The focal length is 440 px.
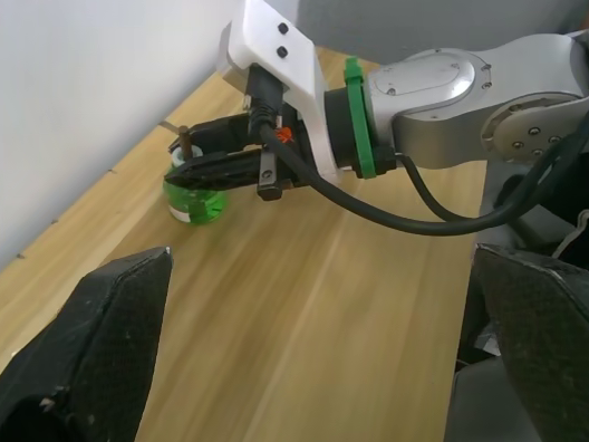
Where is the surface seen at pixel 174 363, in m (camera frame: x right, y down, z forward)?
(-0.076, 0.090, 0.277)

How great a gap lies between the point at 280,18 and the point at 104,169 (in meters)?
0.226

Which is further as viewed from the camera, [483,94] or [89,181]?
[89,181]

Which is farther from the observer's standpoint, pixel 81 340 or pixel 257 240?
pixel 257 240

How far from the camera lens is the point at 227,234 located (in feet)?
1.142

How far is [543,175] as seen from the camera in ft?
0.716

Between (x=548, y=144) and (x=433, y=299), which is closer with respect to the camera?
(x=548, y=144)

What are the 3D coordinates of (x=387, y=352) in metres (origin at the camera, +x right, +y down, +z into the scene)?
(0.061, 0.086, 0.289)

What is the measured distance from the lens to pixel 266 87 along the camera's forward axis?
0.193 metres

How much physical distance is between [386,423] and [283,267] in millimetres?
128

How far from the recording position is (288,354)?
285mm

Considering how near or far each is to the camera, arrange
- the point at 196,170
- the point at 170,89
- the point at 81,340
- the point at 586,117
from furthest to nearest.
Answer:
the point at 170,89 → the point at 196,170 → the point at 586,117 → the point at 81,340

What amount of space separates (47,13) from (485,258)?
29.4cm

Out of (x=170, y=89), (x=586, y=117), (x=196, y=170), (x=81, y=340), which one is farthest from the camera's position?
(x=170, y=89)

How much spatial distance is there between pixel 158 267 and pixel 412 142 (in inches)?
7.05

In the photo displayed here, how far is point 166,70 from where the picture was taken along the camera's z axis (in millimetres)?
408

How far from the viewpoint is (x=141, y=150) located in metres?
0.393

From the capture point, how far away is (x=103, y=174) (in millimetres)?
363

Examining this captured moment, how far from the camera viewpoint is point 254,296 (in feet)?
1.025

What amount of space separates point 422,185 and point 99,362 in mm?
226

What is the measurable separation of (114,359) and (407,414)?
0.237 meters

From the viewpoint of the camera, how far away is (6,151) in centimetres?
27.2

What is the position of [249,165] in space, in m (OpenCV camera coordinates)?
(-0.027, -0.033, 0.262)
